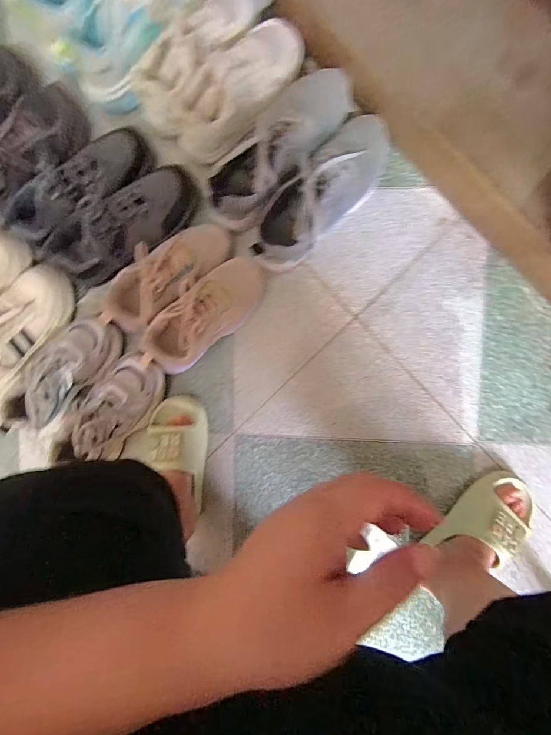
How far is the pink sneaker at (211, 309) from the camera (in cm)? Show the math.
Edge pixels: (143, 361), (260, 264)
Actual size parallel to the image plane ≈ 25.8 cm
Apparent size = √((260 - 143)² + (361 - 264)²) = 152 px
Focal length ≈ 350 px
Depth = focal length · actual size / apparent size = 350 · 25.8 / 152 = 59.4 cm
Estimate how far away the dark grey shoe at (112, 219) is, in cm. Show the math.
Edge pixels: (55, 267), (189, 174)
Actual size parallel to the image plane ≈ 27.0 cm
Apparent size = √((189 - 55)² + (267 - 174)²) = 163 px
Depth = focal length · actual size / apparent size = 350 · 27.0 / 163 = 58.0 cm
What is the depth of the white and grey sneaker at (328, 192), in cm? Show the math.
Edge pixels: (386, 129), (257, 258)
Actual size parallel to the image plane ≈ 29.1 cm
Apparent size = √((386 - 257)² + (258 - 129)²) = 182 px
Depth = focal length · actual size / apparent size = 350 · 29.1 / 182 = 56.0 cm
